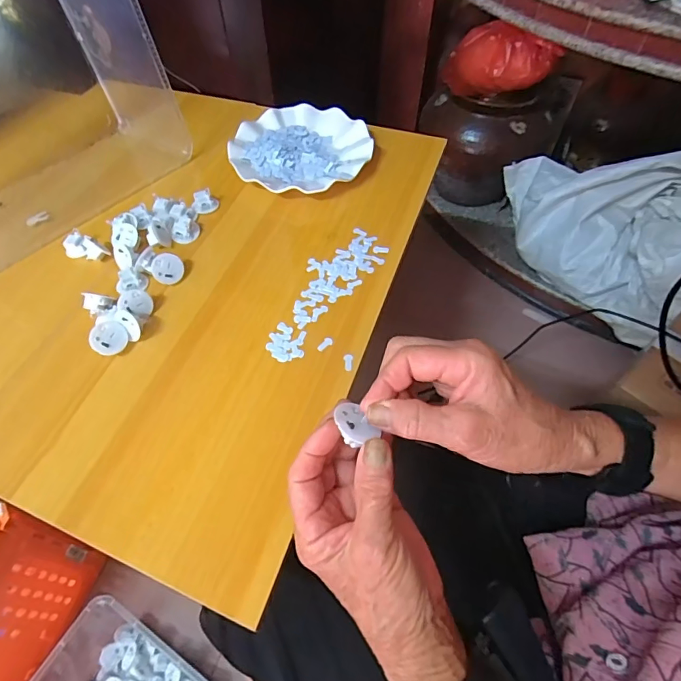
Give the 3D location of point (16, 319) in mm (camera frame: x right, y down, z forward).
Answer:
(-341, -22, 445)

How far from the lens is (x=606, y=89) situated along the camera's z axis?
109.0 centimetres

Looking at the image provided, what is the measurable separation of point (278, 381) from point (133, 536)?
0.538ft

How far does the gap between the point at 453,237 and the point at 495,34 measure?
17.90 inches

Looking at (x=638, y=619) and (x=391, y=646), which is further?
(x=638, y=619)

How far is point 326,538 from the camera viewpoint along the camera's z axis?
0.28m

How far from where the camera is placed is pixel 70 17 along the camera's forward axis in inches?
20.60

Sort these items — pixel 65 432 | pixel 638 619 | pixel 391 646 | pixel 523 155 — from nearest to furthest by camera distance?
pixel 391 646 → pixel 638 619 → pixel 65 432 → pixel 523 155

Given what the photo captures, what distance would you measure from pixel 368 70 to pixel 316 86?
137 mm

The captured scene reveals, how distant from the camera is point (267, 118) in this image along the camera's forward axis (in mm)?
612

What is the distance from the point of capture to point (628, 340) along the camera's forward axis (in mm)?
918

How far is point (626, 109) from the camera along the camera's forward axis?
1076mm

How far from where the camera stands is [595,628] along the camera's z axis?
33.6cm

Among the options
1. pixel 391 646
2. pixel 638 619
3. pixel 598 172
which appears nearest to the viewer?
pixel 391 646

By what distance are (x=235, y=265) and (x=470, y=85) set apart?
0.76 meters

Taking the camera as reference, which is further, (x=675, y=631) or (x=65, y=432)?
(x=65, y=432)

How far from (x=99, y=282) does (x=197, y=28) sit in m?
0.41

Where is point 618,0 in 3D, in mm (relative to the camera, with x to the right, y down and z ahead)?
(400, -494, 651)

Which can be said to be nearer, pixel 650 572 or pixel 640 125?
pixel 650 572

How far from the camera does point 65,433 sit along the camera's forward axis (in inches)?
14.70

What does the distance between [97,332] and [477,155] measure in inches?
35.62

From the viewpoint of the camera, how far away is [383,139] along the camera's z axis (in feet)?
2.02

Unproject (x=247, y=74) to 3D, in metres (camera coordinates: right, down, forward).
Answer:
(-0.143, -0.403, 0.647)
